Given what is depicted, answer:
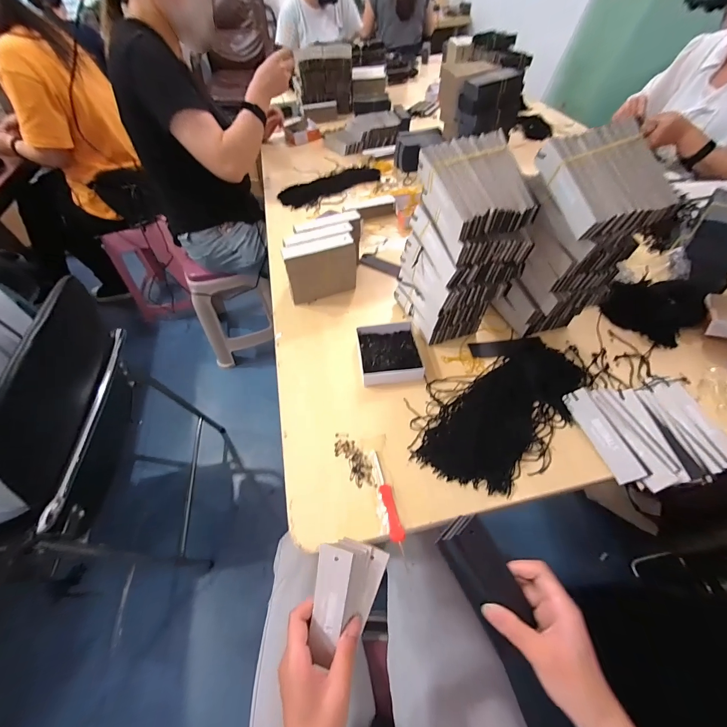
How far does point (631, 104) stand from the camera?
93.7 cm

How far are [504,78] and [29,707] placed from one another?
203.3cm

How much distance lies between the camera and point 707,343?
0.528m

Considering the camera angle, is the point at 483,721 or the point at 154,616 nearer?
the point at 483,721

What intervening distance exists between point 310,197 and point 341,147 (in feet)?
1.135

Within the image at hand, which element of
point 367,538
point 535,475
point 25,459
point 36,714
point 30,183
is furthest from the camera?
point 30,183

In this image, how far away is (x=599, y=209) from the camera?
366 millimetres

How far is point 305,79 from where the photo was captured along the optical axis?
116.1 cm

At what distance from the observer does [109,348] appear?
28.62 inches

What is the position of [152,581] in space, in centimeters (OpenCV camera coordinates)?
(-63.7, 65.8, 98.7)

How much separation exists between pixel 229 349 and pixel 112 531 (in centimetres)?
73.3

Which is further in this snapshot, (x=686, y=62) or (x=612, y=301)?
(x=686, y=62)

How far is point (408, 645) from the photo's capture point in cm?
49.1

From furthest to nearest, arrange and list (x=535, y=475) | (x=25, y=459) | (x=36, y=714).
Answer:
(x=36, y=714), (x=25, y=459), (x=535, y=475)

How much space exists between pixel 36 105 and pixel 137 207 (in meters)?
0.341

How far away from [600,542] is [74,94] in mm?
2053

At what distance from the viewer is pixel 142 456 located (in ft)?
3.975

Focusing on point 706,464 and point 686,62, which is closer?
point 706,464

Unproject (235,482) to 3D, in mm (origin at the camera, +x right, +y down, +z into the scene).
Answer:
(-452, 418, 1151)

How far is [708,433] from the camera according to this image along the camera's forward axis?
42.4 centimetres

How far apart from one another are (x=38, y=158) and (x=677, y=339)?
176.4 centimetres

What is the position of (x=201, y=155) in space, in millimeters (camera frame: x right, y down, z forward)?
(-382, -490, 771)

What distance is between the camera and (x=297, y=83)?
117.5cm
